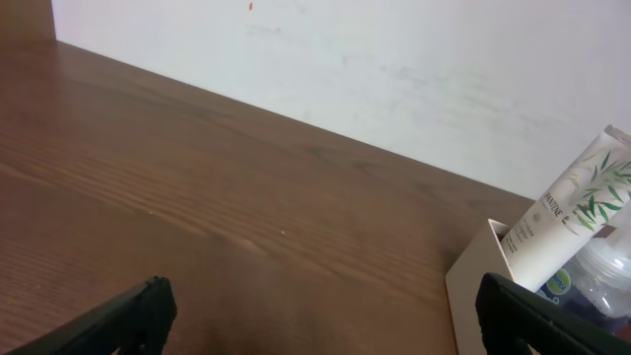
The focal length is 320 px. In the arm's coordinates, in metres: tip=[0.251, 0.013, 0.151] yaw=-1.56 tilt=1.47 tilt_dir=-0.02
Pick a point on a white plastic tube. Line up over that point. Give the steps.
White plastic tube: at (588, 193)
Spot straight below the gripper: below the picture
Offset right in the picture ≈ 0.211 m
Offset up in the picture ≈ 0.136 m
Picture right, in the arm's axes = (cos(yaw), sin(yaw)) = (cos(-1.56), sin(-1.56)) = (0.011, -1.000)
Picture up, in the arm's axes = (-sin(yaw), cos(yaw)) = (1.000, 0.011)
Move = offset right × picture right + offset up × picture up = 0.211 × (0.011, -1.000) + 0.136 × (1.000, 0.011) = (0.138, -0.210) m
Target = tip + move = (0.251, 0.013) + (0.138, -0.210) = (0.389, -0.197) m
Length of the move = √(0.138² + (-0.210)²) = 0.251 m
Lined up already (within 0.02 m)? 0.251 ≥ 0.02, so no
